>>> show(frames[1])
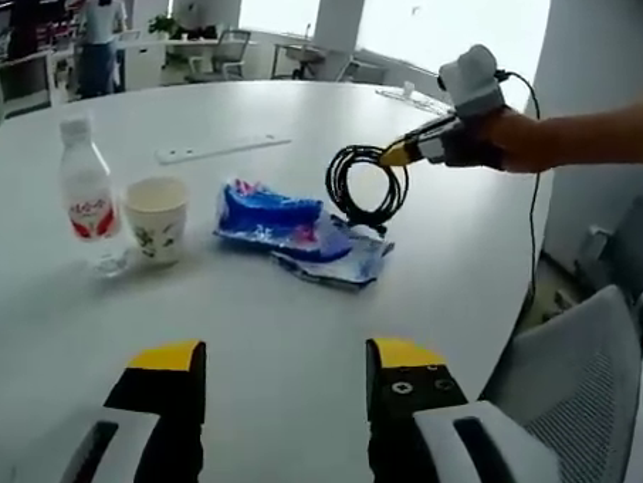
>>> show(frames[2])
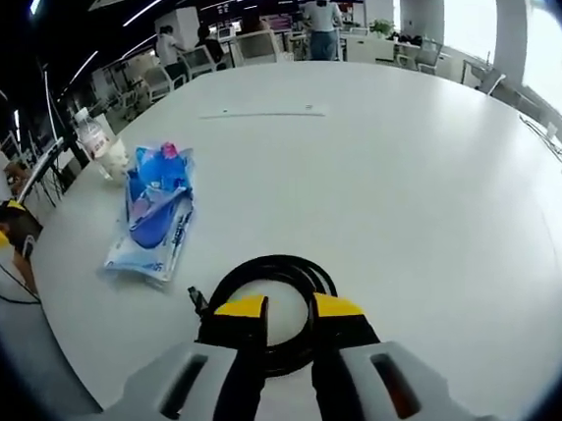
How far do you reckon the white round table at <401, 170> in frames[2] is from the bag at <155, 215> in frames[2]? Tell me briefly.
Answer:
About 32.2 cm.
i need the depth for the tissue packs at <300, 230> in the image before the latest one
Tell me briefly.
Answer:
36.1 cm or so.
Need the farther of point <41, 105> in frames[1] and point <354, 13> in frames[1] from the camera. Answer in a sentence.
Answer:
That would be point <354, 13> in frames[1].
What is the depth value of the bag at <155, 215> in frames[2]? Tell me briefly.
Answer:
About 22.8 cm.
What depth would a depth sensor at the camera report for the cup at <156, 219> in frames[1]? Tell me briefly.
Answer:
Roughly 25.5 cm from the viewpoint.
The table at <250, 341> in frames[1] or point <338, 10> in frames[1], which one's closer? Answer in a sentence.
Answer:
It's the table at <250, 341> in frames[1].
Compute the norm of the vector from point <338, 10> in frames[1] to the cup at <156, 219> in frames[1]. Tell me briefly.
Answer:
Close to 324.0 cm.
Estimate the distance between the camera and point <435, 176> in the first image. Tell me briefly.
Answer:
Roughly 66.2 cm.
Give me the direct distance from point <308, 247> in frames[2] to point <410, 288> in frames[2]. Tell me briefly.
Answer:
Around 10.4 cm.
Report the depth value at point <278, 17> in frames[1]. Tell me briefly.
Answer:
Roughly 315.1 cm.
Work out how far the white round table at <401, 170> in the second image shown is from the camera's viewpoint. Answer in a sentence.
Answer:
I'd estimate 23.9 cm.
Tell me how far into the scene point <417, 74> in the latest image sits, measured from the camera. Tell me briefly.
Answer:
58.4 cm, roughly.
